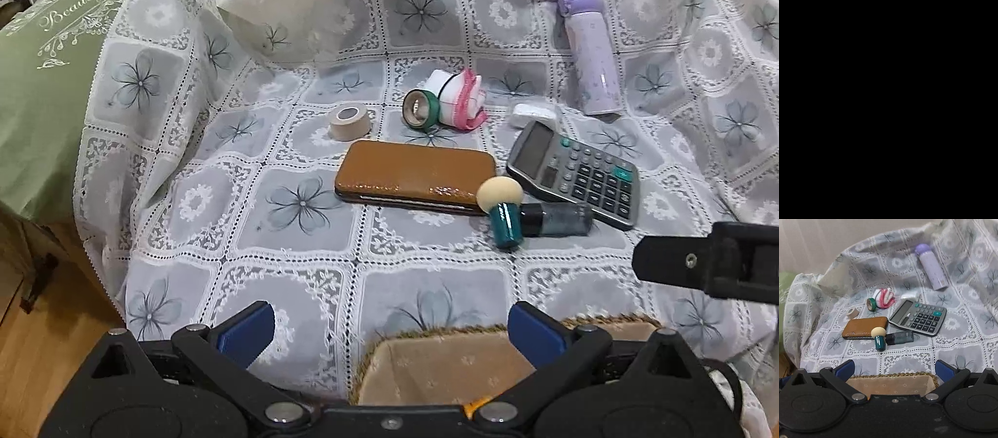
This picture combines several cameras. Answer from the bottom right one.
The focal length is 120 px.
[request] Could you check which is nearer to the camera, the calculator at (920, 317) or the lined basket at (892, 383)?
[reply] The lined basket.
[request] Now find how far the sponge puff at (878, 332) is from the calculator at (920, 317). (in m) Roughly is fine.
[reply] 0.13 m.
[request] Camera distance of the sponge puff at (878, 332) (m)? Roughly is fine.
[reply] 0.32 m.
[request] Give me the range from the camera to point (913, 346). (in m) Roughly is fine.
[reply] 0.29 m.
